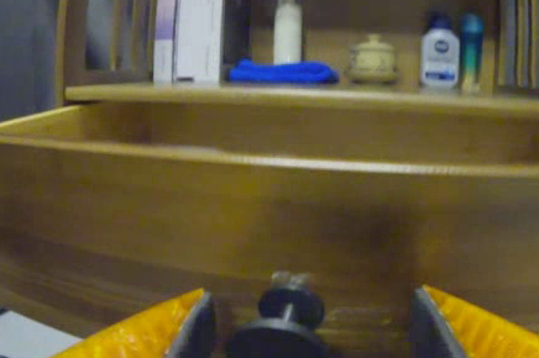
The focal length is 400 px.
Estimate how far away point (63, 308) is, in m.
0.164
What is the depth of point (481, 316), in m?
0.111
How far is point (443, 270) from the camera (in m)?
0.138
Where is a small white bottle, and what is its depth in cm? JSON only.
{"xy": [286, 25], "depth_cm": 59.0}
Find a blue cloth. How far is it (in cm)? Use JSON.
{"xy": [307, 74], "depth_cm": 51.0}
